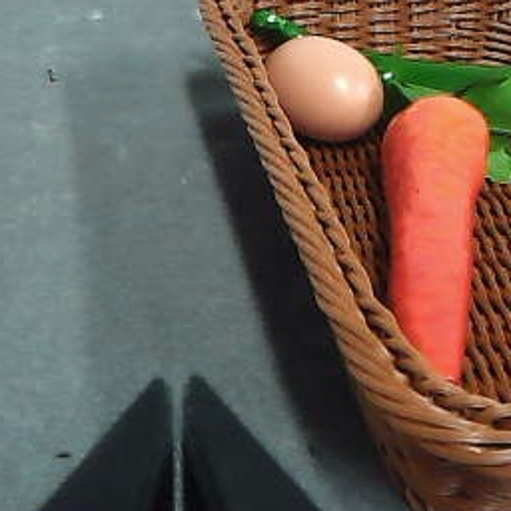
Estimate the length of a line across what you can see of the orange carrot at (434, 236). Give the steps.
Real size ≈ 2.8 cm
Edge pixels: (389, 232), (473, 240)
Size in the image = √((473 - 389)² + (240 - 232)²) = 84 px
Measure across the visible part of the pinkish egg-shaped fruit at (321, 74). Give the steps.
Real size ≈ 5.1 cm
Edge pixels: (303, 37), (354, 139)
Size in the image = √((354 - 303)² + (139 - 37)²) = 114 px
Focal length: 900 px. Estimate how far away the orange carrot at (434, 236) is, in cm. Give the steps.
Depth = focal length · real size / size in the image = 900 · 2.8 / 84 = 30.0 cm
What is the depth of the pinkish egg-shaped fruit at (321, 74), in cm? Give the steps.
Depth = focal length · real size / size in the image = 900 · 5.1 / 114 = 40.3 cm
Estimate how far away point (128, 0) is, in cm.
57.9
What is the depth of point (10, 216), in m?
0.37
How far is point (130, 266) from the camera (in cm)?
34.8
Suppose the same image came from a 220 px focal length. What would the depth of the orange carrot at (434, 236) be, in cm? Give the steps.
Depth = focal length · real size / size in the image = 220 · 2.8 / 84 = 7.3 cm
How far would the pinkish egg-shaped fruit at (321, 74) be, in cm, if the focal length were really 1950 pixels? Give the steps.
Depth = focal length · real size / size in the image = 1950 · 5.1 / 114 = 87.2 cm
